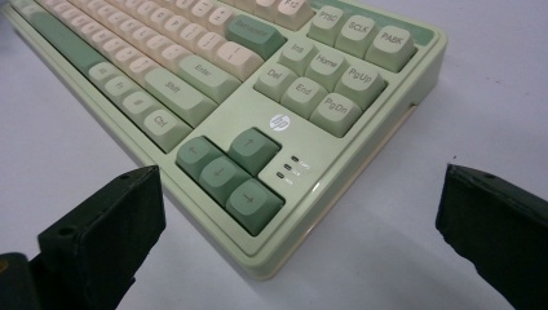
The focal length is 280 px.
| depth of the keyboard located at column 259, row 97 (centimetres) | 14.7 |
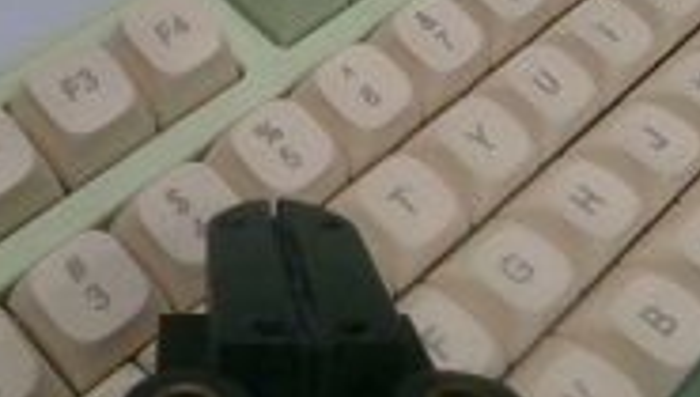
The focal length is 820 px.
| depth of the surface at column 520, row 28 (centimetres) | 15.9 |
